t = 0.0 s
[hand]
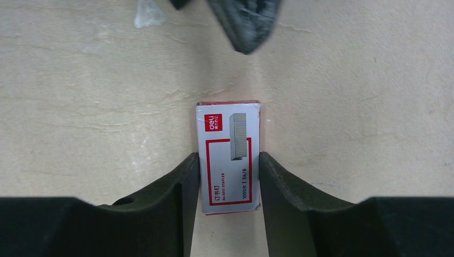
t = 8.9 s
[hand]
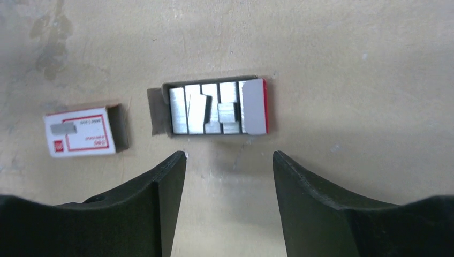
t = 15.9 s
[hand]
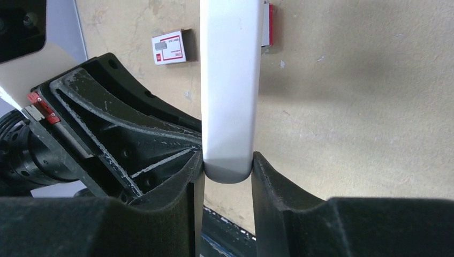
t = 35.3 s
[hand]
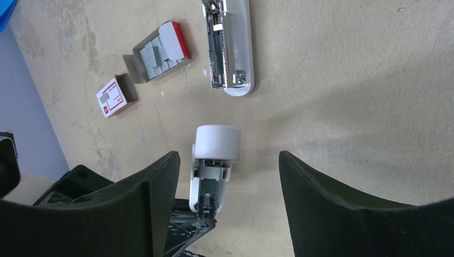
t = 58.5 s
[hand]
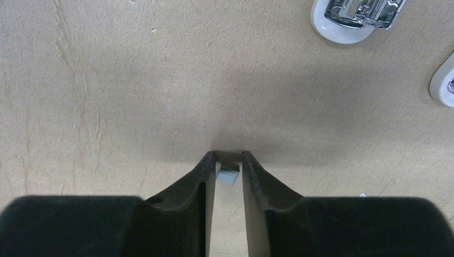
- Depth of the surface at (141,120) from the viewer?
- 5.5 inches
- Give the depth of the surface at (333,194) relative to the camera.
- 6.7 inches
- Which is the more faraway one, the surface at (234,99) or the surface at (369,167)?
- the surface at (369,167)
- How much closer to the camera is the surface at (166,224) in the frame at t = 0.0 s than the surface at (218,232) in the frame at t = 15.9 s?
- 11.8 inches
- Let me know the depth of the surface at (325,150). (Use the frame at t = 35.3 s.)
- 7.0 inches
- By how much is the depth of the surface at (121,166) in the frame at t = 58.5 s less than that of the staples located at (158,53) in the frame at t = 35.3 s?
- 3.2 inches
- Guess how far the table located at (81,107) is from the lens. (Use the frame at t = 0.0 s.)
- 5.5 inches
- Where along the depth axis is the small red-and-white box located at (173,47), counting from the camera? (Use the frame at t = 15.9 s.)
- 11.6 inches
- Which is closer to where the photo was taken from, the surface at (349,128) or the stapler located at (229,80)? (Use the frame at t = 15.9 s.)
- the stapler located at (229,80)
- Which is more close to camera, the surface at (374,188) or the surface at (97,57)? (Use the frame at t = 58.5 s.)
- the surface at (97,57)
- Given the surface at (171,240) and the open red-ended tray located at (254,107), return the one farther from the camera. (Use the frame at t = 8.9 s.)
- the open red-ended tray located at (254,107)
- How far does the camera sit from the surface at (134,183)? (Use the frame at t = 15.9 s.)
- 6.4 inches
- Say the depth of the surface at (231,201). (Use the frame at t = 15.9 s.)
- 13.1 inches
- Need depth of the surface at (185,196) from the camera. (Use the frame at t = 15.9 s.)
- 3.1 inches
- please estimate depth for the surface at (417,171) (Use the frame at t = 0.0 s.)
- 6.9 inches
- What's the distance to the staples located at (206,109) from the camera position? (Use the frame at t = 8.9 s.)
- 6.3 inches
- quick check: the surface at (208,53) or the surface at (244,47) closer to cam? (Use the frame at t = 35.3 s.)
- the surface at (244,47)
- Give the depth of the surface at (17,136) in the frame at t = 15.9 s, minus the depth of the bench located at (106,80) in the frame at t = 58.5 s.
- 1.7 inches
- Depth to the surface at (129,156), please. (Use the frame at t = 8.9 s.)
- 7.7 inches
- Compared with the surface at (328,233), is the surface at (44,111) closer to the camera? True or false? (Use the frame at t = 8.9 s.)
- false
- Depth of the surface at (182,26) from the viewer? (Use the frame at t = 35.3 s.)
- 8.7 inches
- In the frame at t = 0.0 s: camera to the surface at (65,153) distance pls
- 5.7 inches
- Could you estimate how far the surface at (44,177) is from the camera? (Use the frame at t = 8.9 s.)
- 9.0 inches
